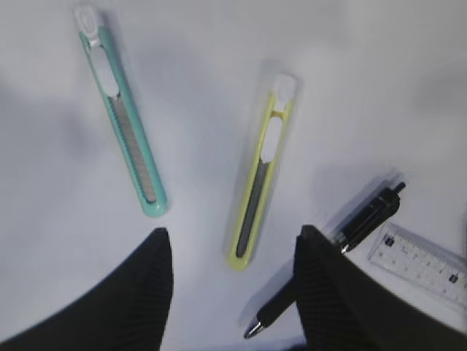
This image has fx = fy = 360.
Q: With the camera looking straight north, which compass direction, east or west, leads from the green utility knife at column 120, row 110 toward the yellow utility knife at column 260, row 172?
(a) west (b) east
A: b
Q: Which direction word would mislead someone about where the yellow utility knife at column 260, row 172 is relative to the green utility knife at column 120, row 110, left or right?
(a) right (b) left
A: b
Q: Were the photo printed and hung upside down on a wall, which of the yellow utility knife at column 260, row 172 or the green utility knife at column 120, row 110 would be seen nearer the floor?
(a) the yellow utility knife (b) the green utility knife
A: b
